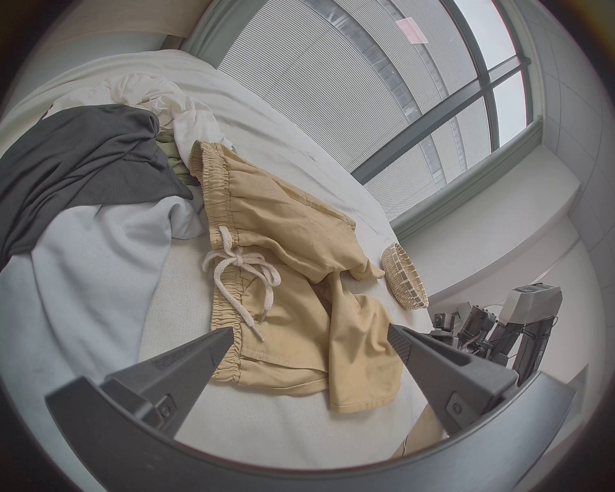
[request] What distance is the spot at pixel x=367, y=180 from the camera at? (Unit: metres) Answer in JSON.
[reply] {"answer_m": 1.333}
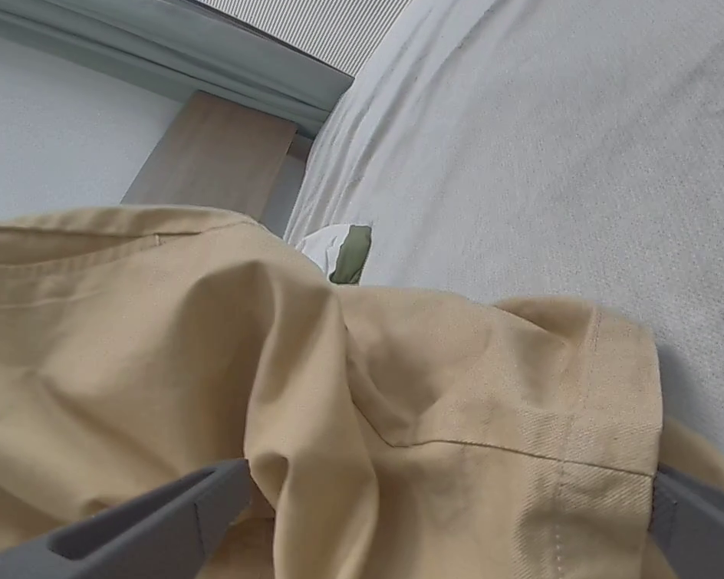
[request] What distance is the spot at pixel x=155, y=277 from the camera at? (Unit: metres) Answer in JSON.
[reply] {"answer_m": 0.144}
